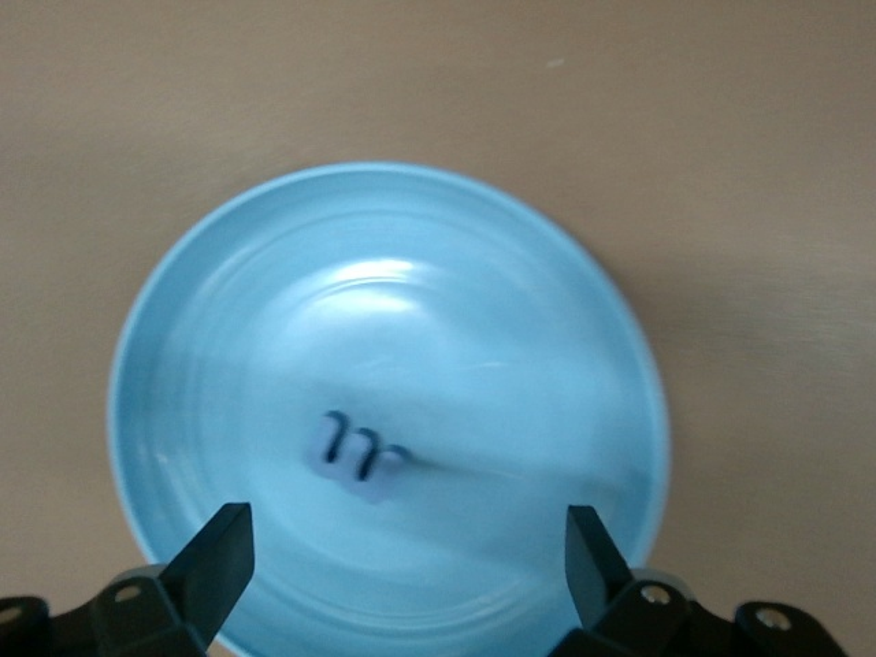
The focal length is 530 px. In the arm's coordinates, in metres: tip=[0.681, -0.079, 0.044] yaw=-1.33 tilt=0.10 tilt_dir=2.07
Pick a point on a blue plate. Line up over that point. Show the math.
Blue plate: pixel (375, 355)
Spot straight below the gripper: (426, 482)
Error right in the image: about -0.017 m
Error up in the image: about 0.051 m
Image right, in the arm's axes = (cos(yaw), sin(yaw)) = (cos(-1.33), sin(-1.33)) = (0.238, -0.971)
Image up, in the arm's axes = (-sin(yaw), cos(yaw)) = (0.971, 0.238)
Move = error right * image right + error up * image up = -0.017 * (0.238, -0.971) + 0.051 * (0.971, 0.238) = (0.045, 0.029) m
New position = tip + move = (0.681, -0.079) + (0.045, 0.029) = (0.726, -0.050) m
Distance to move = sqrt(0.045^2 + 0.029^2) = 0.054 m
Already lined up (within 0.02 m)? 0.054 >= 0.02, so no
